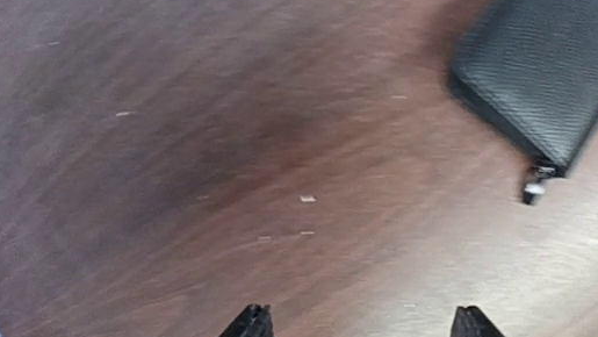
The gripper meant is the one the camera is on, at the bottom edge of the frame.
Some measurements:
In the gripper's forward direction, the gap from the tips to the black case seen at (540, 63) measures 14.3 cm.
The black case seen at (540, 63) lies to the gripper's right.
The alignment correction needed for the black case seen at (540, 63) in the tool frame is 10.4 cm right and 3.3 cm up.
